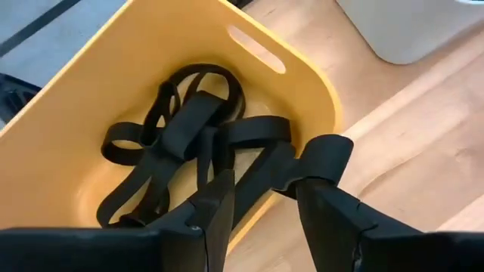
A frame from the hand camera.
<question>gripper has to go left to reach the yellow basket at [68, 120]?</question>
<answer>yes</answer>
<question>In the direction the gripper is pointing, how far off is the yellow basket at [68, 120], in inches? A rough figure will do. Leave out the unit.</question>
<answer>2</answer>
